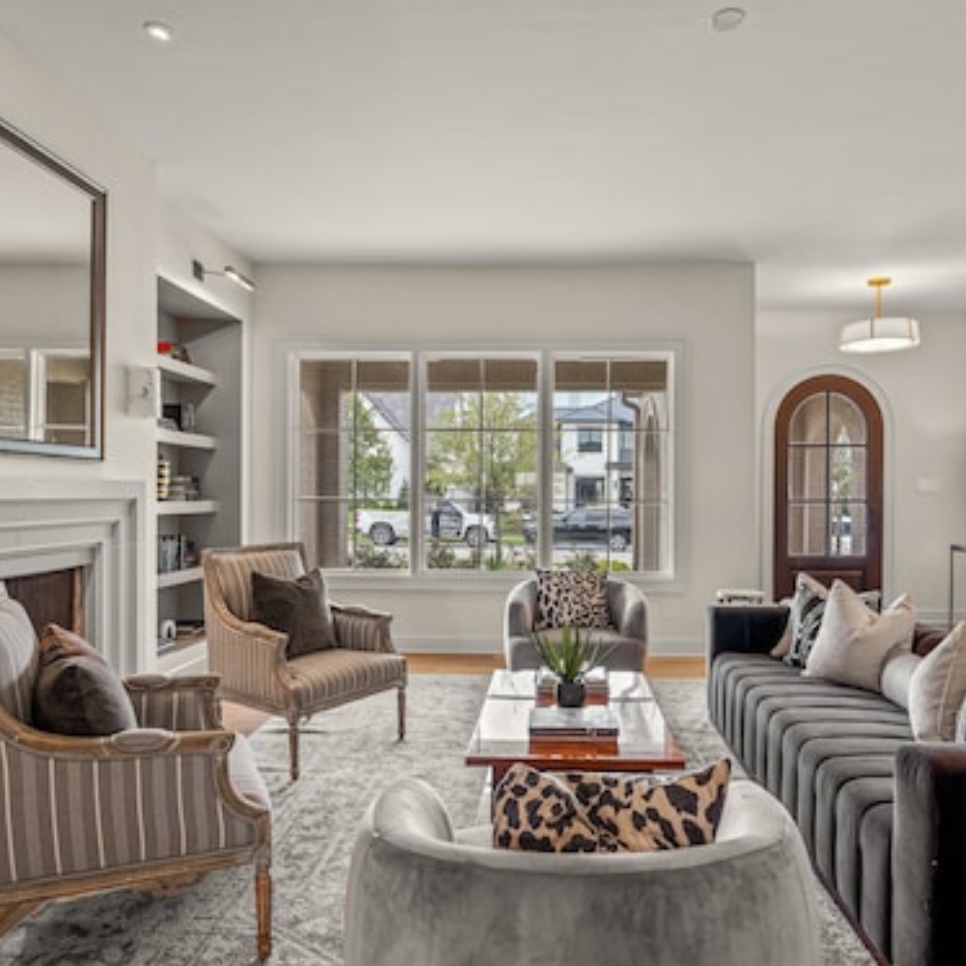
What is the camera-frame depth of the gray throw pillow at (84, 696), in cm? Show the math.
Opposite edges: (32, 708), (134, 708)
Actual span across the view ≈ 25.8 cm
Span in pixels = 134 - 32 = 102 px
Focal length ≈ 890 px
Depth = focal length · actual span / span in pixels = 890 · 25.8 / 102 = 225.1 cm
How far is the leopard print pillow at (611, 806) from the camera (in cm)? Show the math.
Opposite edges: (490, 810), (726, 804)
Actual span across the view ≈ 36.8 cm
Span in pixels = √((726 - 490)² + (810 - 804)²) = 236 px
Depth = focal length · actual span / span in pixels = 890 · 36.8 / 236 = 138.8 cm
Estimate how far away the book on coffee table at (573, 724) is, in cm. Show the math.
Opposite edges: (528, 722), (618, 722)
Actual span across the view ≈ 30.7 cm
Span in pixels = 618 - 528 = 90 px
Depth = focal length · actual span / span in pixels = 890 · 30.7 / 90 = 303.6 cm
